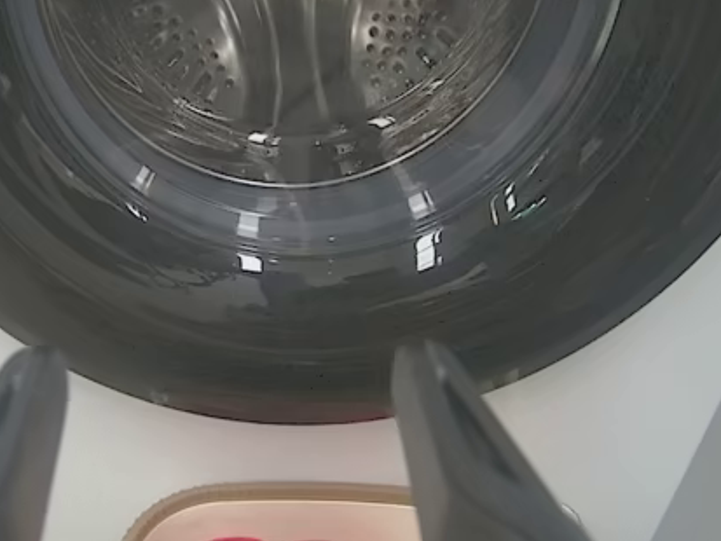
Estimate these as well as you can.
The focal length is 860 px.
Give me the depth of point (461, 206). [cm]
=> Maybe 52.0 centimetres.
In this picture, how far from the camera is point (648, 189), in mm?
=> Approximately 496 millimetres.
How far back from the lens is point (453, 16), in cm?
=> The camera is 49.5 centimetres from point (453, 16).
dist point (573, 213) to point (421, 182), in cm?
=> ~8.8 centimetres
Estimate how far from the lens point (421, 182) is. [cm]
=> Around 52.3 centimetres.
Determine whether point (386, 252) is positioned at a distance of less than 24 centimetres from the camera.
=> Nope
